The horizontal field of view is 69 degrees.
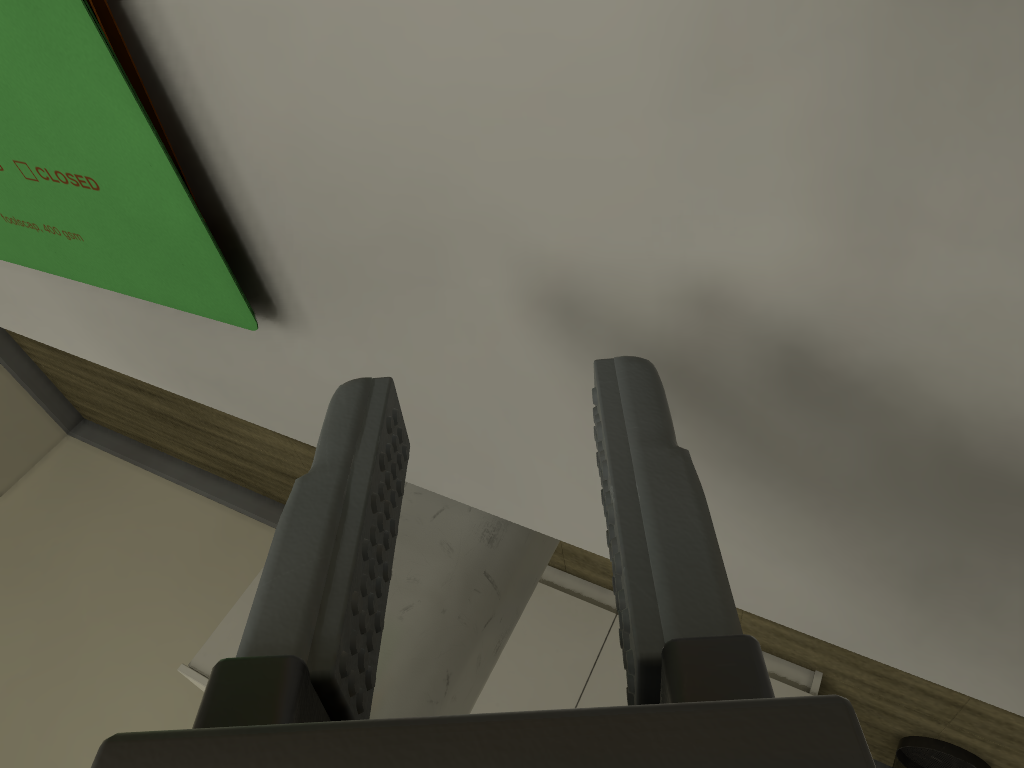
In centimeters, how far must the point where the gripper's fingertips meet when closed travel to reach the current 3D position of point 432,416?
14.0

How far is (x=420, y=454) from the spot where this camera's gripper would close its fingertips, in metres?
0.17

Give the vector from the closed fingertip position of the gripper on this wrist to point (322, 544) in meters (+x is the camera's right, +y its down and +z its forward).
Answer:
(-0.022, 0.018, -0.033)

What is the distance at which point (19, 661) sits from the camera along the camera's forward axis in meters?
2.71

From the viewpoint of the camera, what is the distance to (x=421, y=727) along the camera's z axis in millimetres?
67

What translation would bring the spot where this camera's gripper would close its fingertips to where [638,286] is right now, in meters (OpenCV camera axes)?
(0.032, -0.026, 0.044)

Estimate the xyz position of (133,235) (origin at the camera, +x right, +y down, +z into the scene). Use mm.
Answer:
(-128, -50, 251)

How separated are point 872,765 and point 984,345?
109 millimetres

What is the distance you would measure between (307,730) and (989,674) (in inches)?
8.93

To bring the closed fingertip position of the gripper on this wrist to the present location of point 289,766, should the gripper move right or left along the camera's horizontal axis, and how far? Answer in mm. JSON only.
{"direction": "left", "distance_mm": 17}

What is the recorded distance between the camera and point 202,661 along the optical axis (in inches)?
83.24

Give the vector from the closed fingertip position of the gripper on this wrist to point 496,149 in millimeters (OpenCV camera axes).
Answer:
(-1, -55, 34)

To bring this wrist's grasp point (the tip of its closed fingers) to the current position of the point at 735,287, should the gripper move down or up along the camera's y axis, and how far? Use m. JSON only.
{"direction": "up", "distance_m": 0.024}

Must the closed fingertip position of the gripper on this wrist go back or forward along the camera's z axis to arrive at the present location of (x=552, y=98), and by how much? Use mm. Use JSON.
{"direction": "forward", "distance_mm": 18}

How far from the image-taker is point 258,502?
3.02 metres

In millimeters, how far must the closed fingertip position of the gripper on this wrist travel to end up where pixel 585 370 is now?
80

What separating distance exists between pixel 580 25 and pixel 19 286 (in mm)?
355

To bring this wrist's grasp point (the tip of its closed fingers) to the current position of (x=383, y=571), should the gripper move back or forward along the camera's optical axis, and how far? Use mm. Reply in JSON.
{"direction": "back", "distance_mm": 21}

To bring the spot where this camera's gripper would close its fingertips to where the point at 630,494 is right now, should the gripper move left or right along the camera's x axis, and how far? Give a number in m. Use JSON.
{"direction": "right", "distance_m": 0.018}

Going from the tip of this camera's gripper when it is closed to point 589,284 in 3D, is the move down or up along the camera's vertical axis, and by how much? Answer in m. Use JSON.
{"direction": "up", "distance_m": 0.028}
